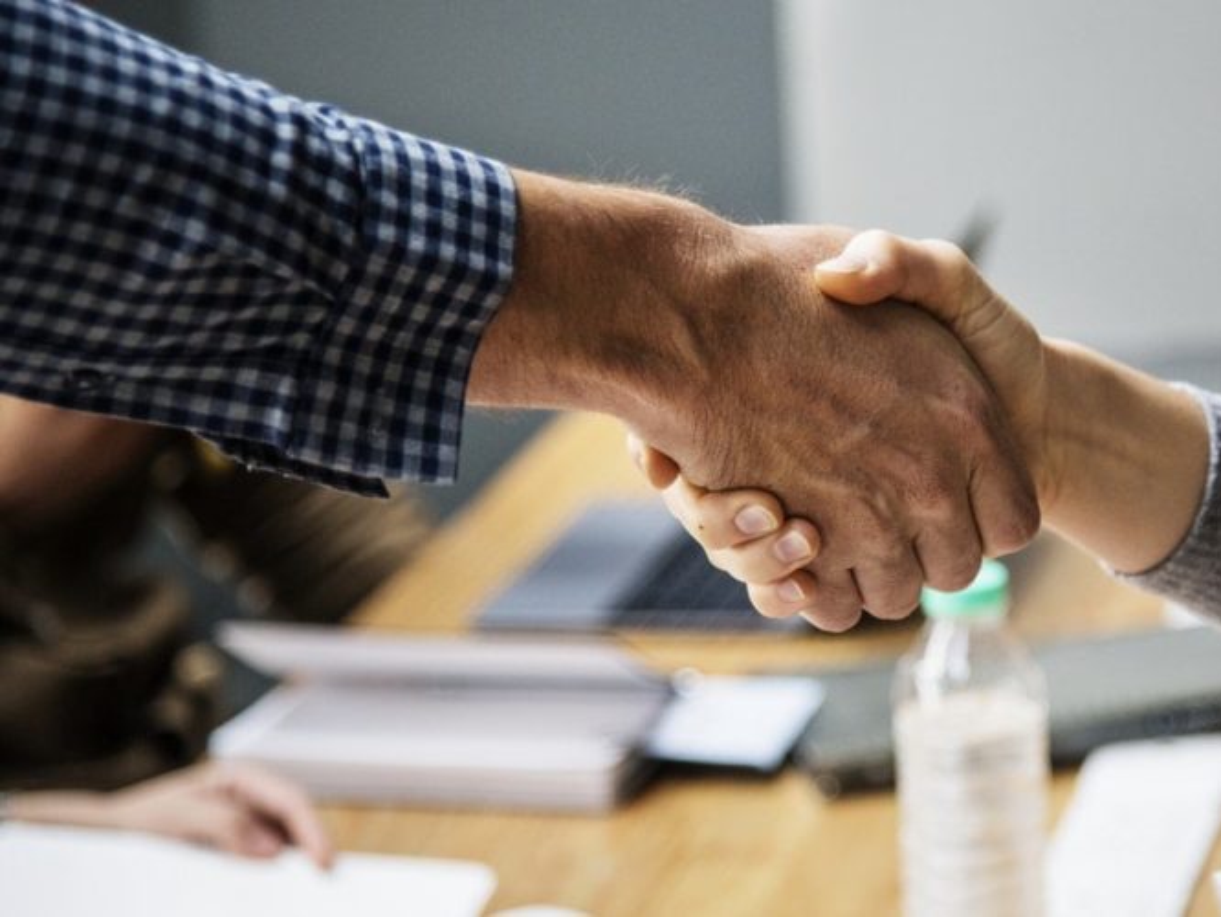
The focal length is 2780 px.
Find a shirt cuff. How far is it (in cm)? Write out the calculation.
Pixel: (398, 318)
Opposite edges: (343, 486), (457, 149)
Size in pixels = √((457 - 343)² + (486 - 149)²) = 356 px
Actual size ≈ 12.5 cm
Depth = focal length · actual size / size in pixels = 2780 · 12.5 / 356 = 97.6 cm
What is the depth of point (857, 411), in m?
1.07
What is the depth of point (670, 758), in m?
1.21
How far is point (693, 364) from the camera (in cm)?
103.5
